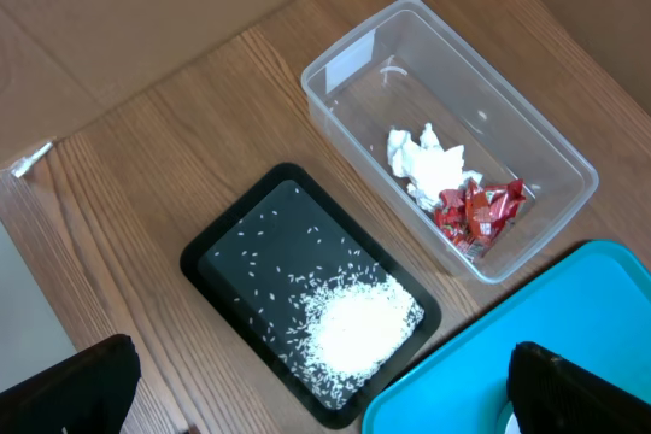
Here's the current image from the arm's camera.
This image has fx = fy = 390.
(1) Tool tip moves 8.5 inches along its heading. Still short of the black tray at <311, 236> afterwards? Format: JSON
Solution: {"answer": true}
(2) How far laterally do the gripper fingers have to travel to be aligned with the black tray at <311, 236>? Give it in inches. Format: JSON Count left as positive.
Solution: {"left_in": 0.7}
